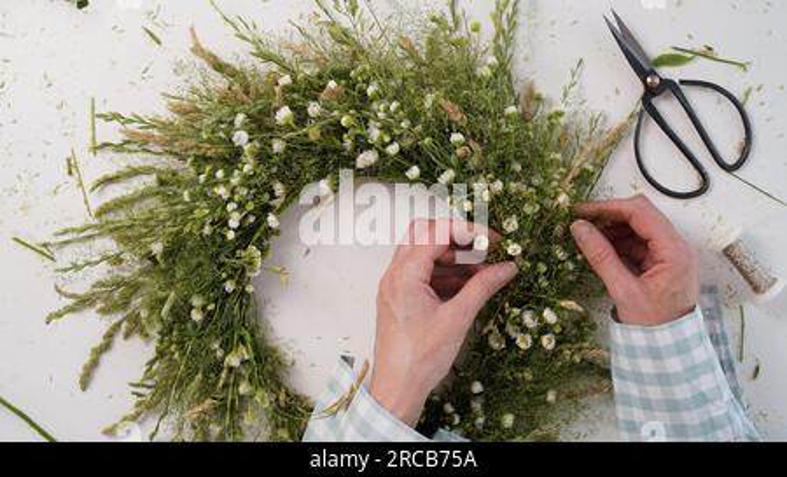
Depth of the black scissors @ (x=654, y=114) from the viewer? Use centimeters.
Approximately 99.5 centimeters.
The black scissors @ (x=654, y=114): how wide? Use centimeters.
Approximately 8.8 centimeters.
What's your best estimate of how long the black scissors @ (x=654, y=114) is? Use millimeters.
Approximately 170 millimeters.
